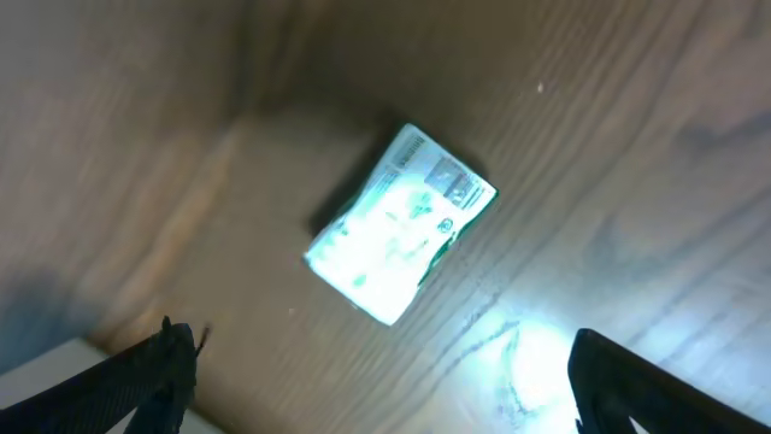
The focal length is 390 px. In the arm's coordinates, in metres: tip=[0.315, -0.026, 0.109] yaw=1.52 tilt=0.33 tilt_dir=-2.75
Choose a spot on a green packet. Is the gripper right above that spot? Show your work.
Green packet: at (374, 253)
Going straight down, the gripper lands at: (411, 264)
Error right in the picture ≈ -0.018 m
Error up in the picture ≈ 0.005 m
Picture right, in the arm's axes = (cos(yaw), sin(yaw)) = (cos(1.52), sin(1.52)) = (0.051, 0.999)
Picture up, in the arm's axes = (-sin(yaw), cos(yaw)) = (-0.999, 0.051)
Move = error right × picture right + error up × picture up = -0.018 × (0.051, 0.999) + 0.005 × (-0.999, 0.051) = (-0.006, -0.018) m
New position = tip + move = (0.315, -0.026) + (-0.006, -0.018) = (0.309, -0.044) m
Length of the move = √((-0.006)² + (-0.018)²) = 0.019 m
Lined up (within 0.02 m)? 0.019 < 0.02, so yes
